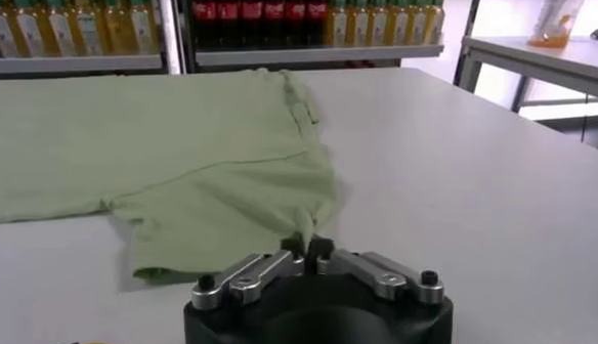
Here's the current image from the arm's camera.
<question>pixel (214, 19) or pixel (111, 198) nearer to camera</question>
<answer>Pixel (111, 198).</answer>
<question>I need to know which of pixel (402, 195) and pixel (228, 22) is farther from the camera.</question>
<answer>Pixel (228, 22).</answer>
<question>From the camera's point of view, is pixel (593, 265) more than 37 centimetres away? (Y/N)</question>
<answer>N.</answer>
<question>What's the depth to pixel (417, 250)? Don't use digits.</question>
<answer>Twenty-two centimetres.</answer>
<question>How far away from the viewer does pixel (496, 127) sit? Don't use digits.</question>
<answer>Forty-one centimetres.</answer>
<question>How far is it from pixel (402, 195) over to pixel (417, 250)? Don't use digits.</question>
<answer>Seven centimetres.</answer>
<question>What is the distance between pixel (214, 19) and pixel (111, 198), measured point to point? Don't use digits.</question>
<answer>Ninety-two centimetres.</answer>
